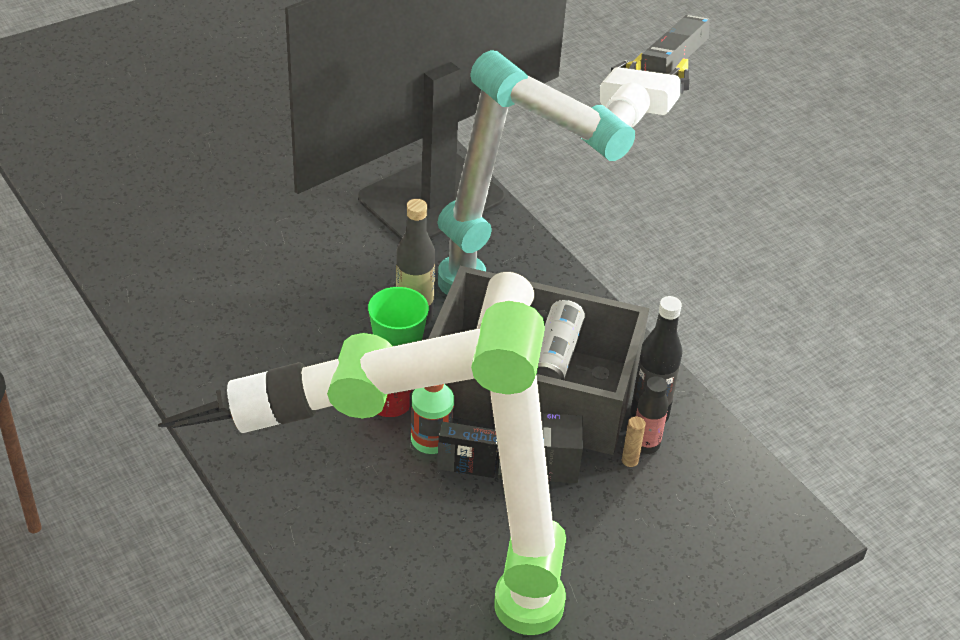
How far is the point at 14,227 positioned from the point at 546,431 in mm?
2117

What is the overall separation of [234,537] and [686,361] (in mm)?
1154

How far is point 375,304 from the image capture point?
226.1 centimetres

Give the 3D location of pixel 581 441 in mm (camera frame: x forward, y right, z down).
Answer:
(2102, 145, 173)

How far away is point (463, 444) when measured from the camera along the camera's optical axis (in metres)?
2.10

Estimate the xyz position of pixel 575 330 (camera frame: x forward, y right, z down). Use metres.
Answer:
(2.208, 0.143, 0.016)

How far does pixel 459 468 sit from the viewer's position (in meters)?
2.14

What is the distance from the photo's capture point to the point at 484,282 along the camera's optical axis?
2284 millimetres

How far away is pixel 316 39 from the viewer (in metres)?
2.18

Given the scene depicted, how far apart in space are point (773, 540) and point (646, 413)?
253 millimetres

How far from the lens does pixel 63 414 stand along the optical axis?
331.3 cm

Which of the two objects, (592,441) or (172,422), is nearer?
(172,422)

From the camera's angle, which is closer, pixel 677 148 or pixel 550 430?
pixel 550 430

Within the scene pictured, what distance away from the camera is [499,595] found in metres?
1.96

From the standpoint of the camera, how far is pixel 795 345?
358.1cm

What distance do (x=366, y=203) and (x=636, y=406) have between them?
25.20 inches

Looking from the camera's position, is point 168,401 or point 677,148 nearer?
point 168,401
